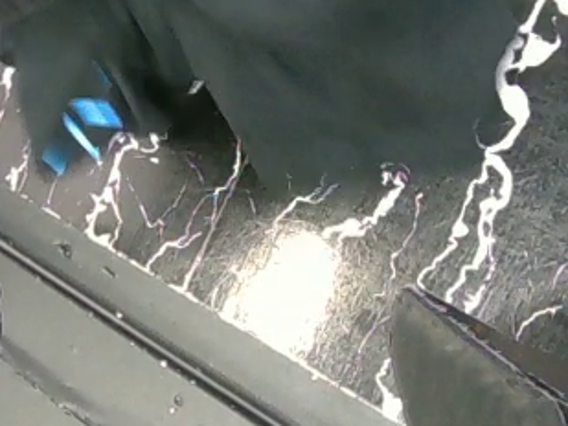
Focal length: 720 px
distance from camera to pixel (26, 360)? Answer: It's about 18.2 inches away.
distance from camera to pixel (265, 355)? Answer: It's about 16.2 inches away.
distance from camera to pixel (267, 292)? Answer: It's about 16.2 inches away.
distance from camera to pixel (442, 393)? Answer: It's about 4.8 inches away.
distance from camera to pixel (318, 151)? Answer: It's about 15.8 inches away.
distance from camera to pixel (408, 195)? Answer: It's about 15.4 inches away.
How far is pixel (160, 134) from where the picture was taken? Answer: Approximately 17.7 inches.
